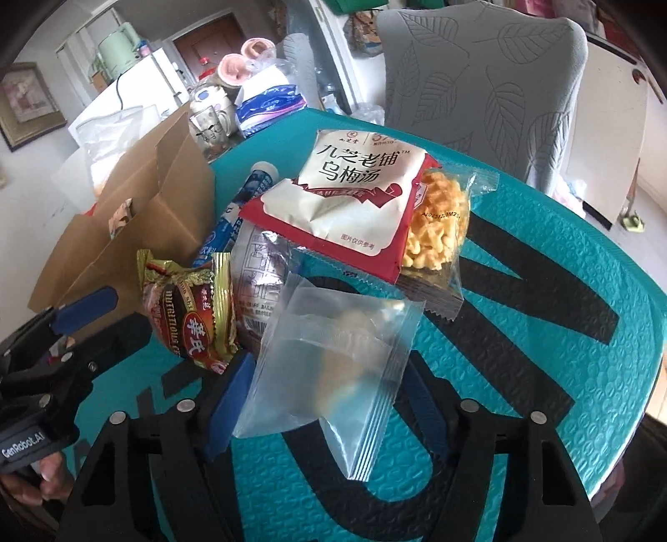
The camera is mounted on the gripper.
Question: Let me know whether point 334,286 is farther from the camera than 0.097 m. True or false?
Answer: true

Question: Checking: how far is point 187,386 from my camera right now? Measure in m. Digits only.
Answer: 0.154

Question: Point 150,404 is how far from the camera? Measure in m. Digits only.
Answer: 0.153

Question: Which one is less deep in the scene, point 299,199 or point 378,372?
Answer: point 378,372

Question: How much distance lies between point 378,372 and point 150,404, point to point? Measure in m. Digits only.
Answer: 0.181

